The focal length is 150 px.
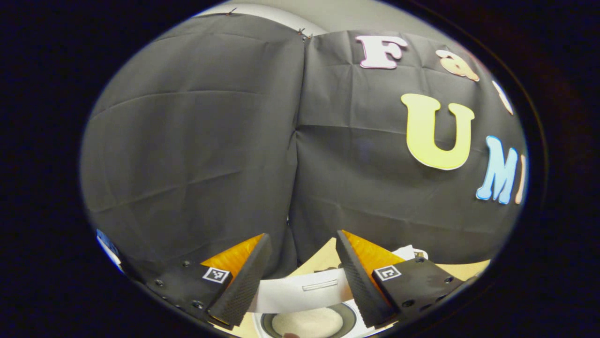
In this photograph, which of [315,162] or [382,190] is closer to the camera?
[382,190]

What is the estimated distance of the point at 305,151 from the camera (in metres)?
0.754

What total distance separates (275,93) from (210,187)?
1.767ft

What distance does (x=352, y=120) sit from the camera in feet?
1.954

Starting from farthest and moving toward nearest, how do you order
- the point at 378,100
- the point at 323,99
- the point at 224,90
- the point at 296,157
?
1. the point at 296,157
2. the point at 323,99
3. the point at 378,100
4. the point at 224,90

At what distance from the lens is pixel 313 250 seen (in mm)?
862

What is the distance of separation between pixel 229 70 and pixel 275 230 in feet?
2.982

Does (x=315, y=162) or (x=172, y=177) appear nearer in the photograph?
(x=172, y=177)

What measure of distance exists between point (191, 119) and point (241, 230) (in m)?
0.579

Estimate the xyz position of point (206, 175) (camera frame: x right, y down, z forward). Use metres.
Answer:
(-0.350, 0.020, 0.481)

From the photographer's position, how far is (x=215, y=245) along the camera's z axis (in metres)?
0.535

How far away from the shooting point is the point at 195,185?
0.457 metres

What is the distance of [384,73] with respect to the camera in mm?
457

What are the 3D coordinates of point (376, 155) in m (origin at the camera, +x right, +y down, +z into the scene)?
(0.320, -0.075, 0.567)

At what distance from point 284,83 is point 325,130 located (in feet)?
1.096

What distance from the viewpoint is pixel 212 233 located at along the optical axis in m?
0.523

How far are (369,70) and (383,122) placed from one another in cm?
30.8

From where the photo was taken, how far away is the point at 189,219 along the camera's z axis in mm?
450

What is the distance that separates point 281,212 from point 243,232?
0.764 feet

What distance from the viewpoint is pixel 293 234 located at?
92.8cm

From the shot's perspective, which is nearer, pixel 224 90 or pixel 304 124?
pixel 224 90

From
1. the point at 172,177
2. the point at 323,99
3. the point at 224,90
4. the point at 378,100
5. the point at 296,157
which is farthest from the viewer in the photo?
the point at 296,157

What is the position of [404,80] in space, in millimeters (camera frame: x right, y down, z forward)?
(458, -449, 415)
